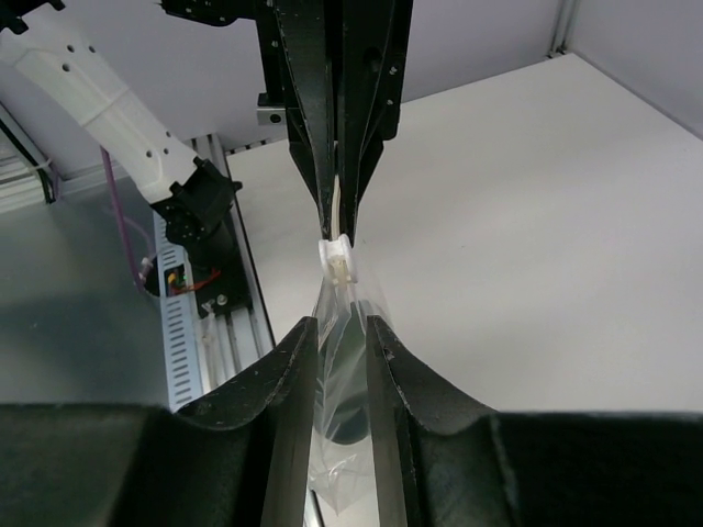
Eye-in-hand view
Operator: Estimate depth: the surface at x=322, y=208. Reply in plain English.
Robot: Relative to the camera, the surface at x=322, y=208 sits at a depth of 7.3 in.
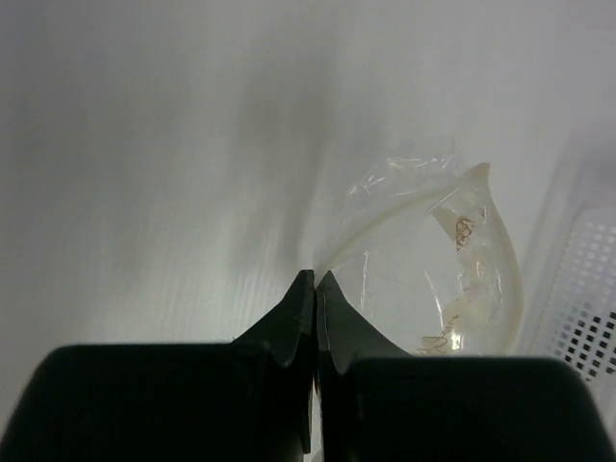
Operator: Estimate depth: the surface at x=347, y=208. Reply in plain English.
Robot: Relative to the camera, the surface at x=347, y=208 sits at a depth of 10.4 in.
